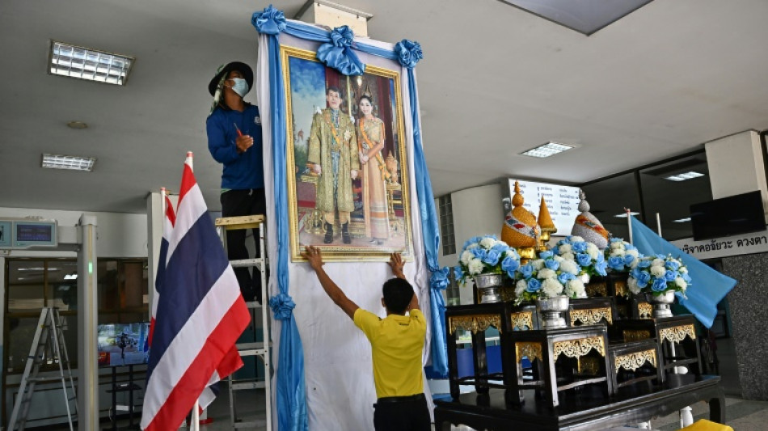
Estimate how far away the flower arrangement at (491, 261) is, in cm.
356.1
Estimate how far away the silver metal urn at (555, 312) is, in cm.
333.4
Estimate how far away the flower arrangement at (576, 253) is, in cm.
374.8
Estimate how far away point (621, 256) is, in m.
4.14
